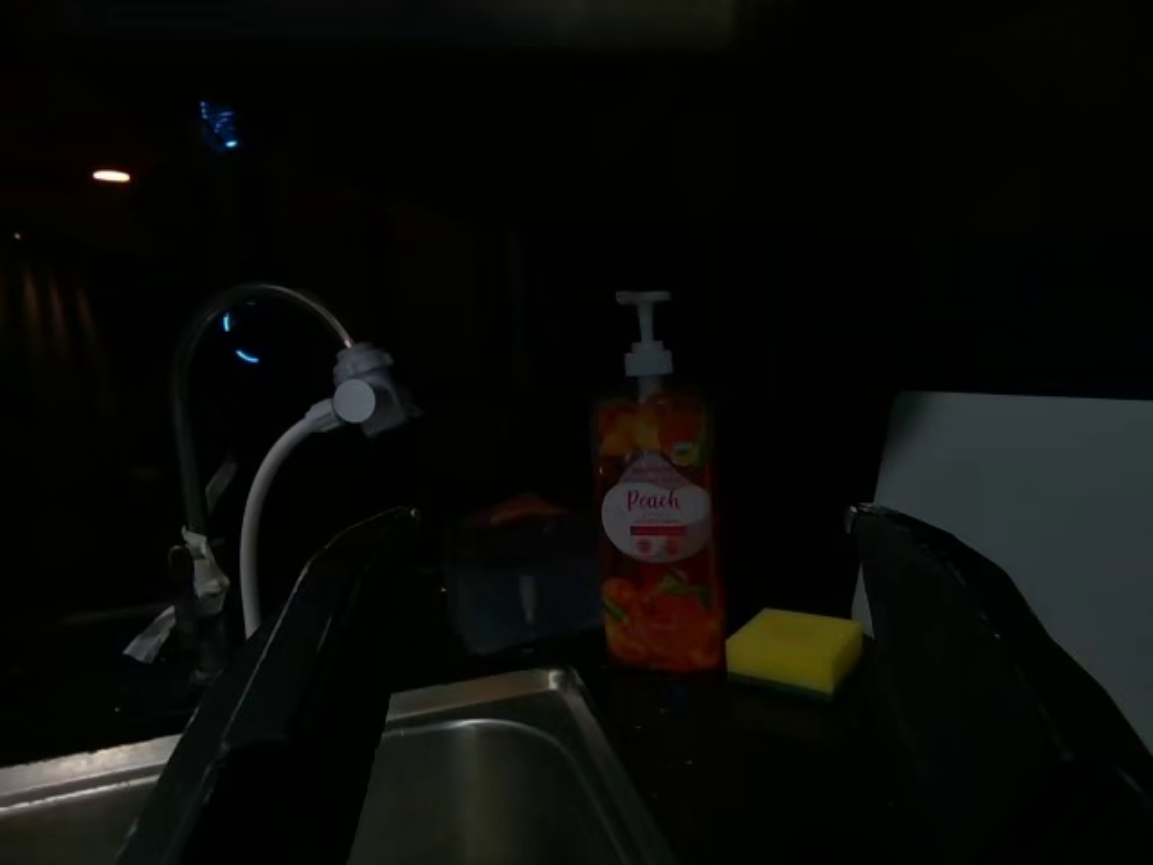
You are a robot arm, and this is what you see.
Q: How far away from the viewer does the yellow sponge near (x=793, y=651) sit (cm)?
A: 47.5 centimeters.
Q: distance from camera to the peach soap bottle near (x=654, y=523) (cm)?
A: 48.7 centimeters.
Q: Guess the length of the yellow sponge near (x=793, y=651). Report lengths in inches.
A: 3.4 inches.
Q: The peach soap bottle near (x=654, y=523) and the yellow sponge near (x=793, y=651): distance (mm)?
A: 123 millimeters.
